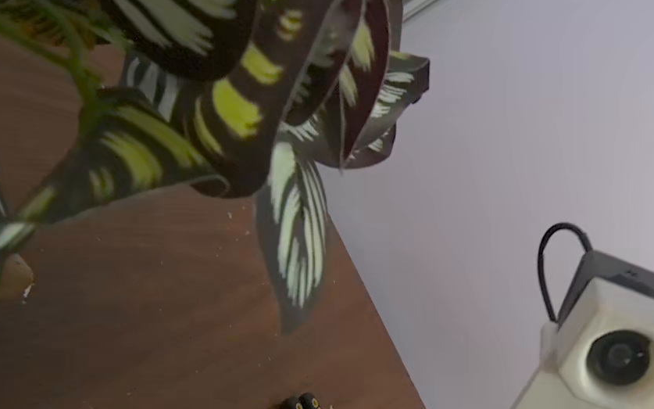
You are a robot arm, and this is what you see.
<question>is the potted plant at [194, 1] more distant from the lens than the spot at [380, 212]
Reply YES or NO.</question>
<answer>NO.</answer>
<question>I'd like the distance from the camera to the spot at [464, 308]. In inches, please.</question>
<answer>31.6</answer>
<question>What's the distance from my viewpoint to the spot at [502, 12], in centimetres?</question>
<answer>79.5</answer>
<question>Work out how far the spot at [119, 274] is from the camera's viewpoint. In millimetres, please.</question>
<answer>419</answer>
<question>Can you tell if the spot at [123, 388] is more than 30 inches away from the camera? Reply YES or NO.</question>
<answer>NO.</answer>
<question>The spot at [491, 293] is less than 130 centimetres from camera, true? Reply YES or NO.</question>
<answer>YES.</answer>
